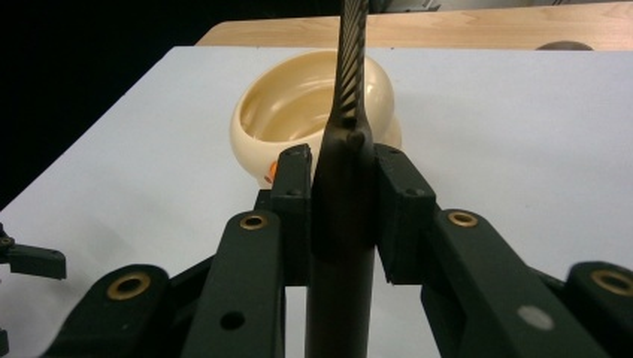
Is a matt black comb visible?
yes
depth of the spot at pixel (96, 139)
[inches]
17.7 inches
Can you tell if the spot at pixel (276, 203) is more than 2 inches away from the camera?
yes
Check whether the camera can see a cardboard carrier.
no
